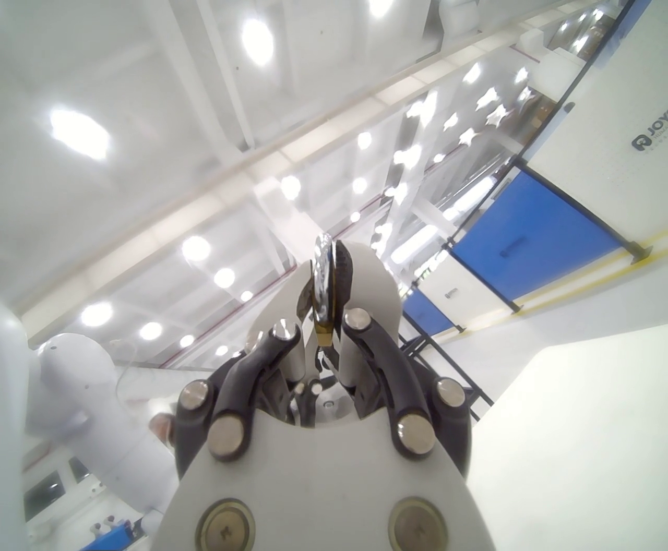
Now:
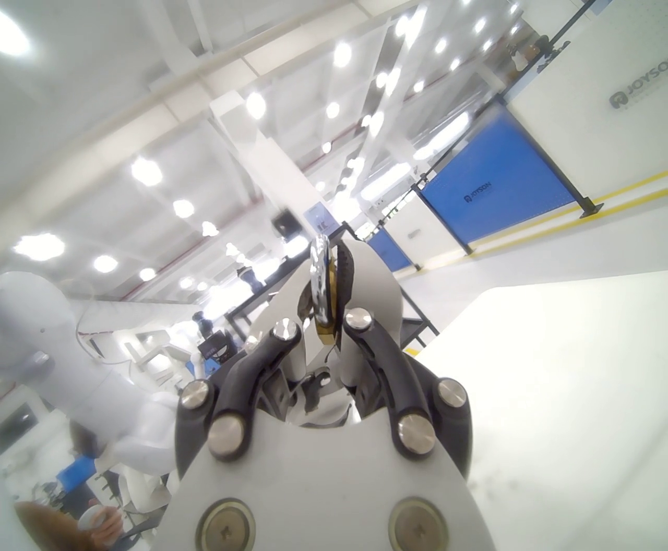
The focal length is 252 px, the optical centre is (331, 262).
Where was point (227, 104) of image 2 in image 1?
[266, 187]
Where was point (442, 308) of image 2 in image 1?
[494, 374]
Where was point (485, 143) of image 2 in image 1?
[511, 199]
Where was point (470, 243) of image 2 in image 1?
[516, 300]
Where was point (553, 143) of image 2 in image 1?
[583, 192]
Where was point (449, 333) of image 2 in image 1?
[505, 401]
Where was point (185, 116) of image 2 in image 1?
[231, 199]
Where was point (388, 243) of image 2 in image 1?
[425, 304]
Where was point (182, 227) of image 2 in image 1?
[222, 296]
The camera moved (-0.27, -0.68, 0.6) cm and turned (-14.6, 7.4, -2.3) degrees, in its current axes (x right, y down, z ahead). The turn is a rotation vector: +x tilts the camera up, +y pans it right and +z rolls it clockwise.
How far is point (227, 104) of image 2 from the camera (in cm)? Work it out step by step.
In image 1: (266, 187)
Lens distortion: small
With the camera's turn undone = (266, 187) rotated by (14.6, -7.4, 2.3) degrees = (224, 100)
Shift in y = 100 - 104 = -4 px, too small to triangulate
Depth: about 337.5 cm
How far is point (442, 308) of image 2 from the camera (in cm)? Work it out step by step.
In image 1: (494, 374)
Lens distortion: small
With the camera's turn undone = (494, 374) rotated by (14.6, -7.4, 2.3) degrees = (439, 304)
Shift in y = 304 - 308 = -4 px, too small to triangulate
Depth: about 258.5 cm
